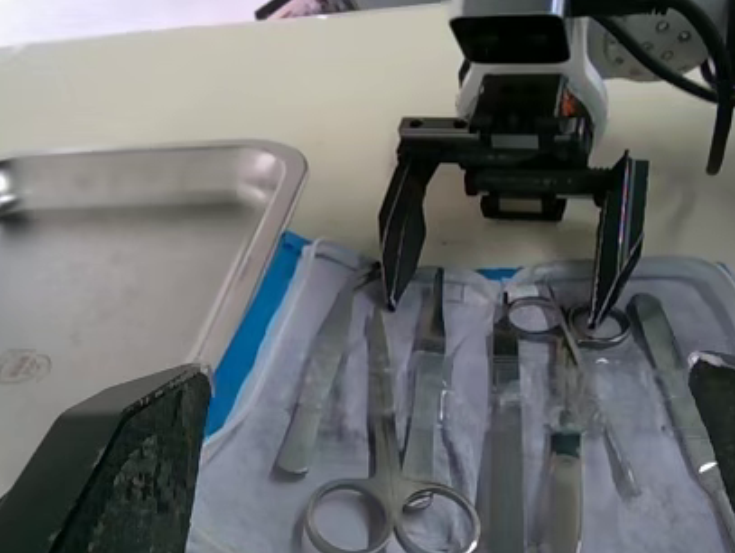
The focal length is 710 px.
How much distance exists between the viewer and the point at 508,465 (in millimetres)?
202

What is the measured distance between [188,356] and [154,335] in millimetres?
29

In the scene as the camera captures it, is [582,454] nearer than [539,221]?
Yes

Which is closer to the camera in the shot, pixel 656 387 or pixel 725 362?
pixel 725 362

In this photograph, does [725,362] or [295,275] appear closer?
[725,362]

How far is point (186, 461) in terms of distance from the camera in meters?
0.090

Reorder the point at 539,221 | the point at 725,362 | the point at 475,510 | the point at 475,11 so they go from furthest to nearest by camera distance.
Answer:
the point at 539,221 → the point at 475,11 → the point at 475,510 → the point at 725,362

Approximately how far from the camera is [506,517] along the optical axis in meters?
0.188

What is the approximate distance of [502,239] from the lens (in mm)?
313

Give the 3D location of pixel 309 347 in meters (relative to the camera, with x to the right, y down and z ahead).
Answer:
(-0.021, 0.026, 0.254)

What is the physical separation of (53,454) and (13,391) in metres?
0.228

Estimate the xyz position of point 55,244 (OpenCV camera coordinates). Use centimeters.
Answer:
(-15.6, -1.5, 35.8)

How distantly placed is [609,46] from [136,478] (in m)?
0.294

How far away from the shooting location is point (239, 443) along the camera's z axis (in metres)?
0.214

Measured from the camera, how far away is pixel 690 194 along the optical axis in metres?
0.340

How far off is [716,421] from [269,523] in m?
0.133

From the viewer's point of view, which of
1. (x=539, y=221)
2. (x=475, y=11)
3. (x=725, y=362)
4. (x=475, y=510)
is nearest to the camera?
(x=725, y=362)

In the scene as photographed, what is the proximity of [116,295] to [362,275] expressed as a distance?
11.0cm

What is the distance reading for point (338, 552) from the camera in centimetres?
18.4

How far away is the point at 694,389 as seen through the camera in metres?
0.101

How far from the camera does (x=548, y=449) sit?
8.11 inches

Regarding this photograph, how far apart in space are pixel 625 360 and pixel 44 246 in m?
0.280

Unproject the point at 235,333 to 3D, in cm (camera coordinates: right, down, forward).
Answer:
(-4.5, 2.0, 24.4)
